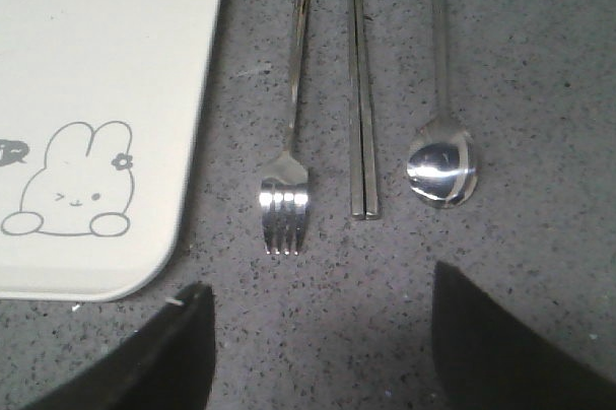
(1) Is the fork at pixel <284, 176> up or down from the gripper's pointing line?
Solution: down
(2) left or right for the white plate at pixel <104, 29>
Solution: left
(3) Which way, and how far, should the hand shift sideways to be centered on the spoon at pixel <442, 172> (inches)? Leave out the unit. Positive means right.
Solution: 2.5
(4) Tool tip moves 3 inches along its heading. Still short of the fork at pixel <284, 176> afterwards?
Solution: Yes.
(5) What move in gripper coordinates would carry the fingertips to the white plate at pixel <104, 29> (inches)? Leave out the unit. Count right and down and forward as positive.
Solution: [-5.6, -1.9, 9.4]
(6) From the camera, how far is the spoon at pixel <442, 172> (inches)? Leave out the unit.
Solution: 10.5
